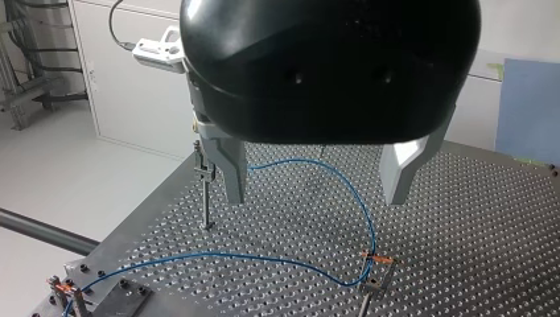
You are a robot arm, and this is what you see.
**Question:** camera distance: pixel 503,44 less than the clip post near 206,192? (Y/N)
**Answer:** N

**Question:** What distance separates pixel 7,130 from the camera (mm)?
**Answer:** 2120 mm

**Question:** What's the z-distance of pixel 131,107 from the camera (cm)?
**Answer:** 192.9 cm

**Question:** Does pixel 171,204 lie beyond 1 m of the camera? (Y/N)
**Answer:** N

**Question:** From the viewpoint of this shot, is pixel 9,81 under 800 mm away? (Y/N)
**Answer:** N

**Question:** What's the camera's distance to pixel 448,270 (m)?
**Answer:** 0.663 m

